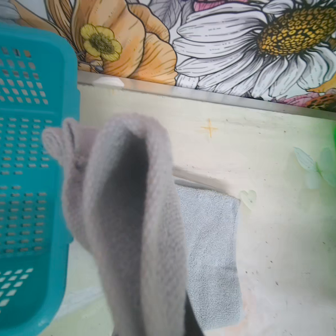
The vector from the surface at (x=192, y=143) to the surface at (x=33, y=260) has a length of 272 mm.
Given the surface at (x=192, y=143) and the surface at (x=52, y=81), the farther one from the lens is the surface at (x=192, y=143).
A string stretched from the surface at (x=50, y=275) to the surface at (x=244, y=92) would measure 427 mm.
In the comparison between the surface at (x=33, y=260) and the surface at (x=251, y=46), the closer to the camera is the surface at (x=33, y=260).
Measured from the camera, the surface at (x=110, y=25) is 254 mm away.
The image puts the surface at (x=244, y=92) at a depth of 404 mm.
The range from the camera to the surface at (x=50, y=275) is 148 mm.
The real-world distance between the surface at (x=110, y=25) and the surface at (x=52, y=81) is approximately 109 mm.
